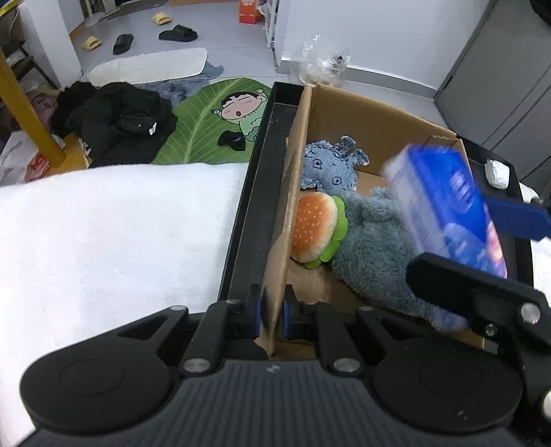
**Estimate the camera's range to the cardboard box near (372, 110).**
187 mm

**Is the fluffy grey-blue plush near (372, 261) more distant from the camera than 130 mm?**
yes

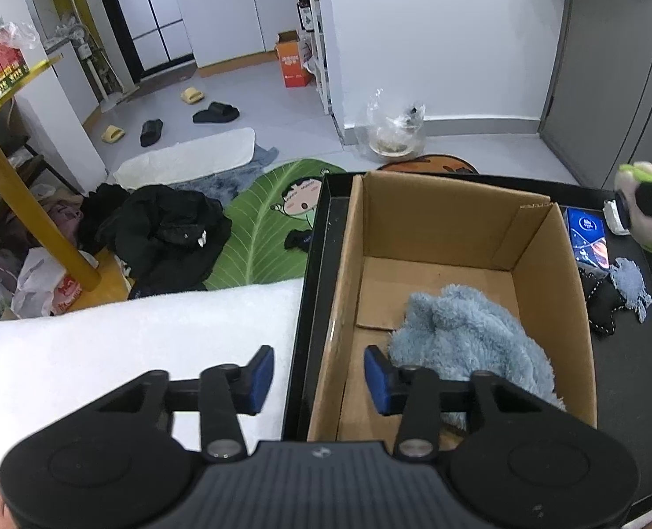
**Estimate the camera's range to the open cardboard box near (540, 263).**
205 mm

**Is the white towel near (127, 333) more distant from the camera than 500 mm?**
no

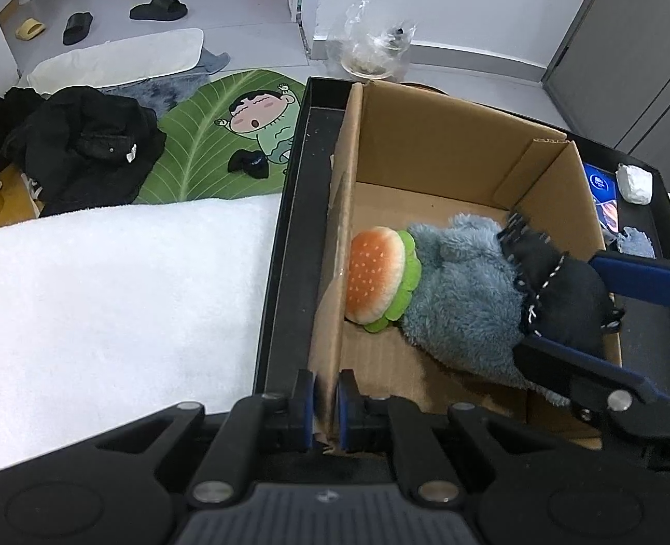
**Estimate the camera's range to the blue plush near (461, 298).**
188 mm

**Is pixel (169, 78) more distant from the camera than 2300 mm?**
no

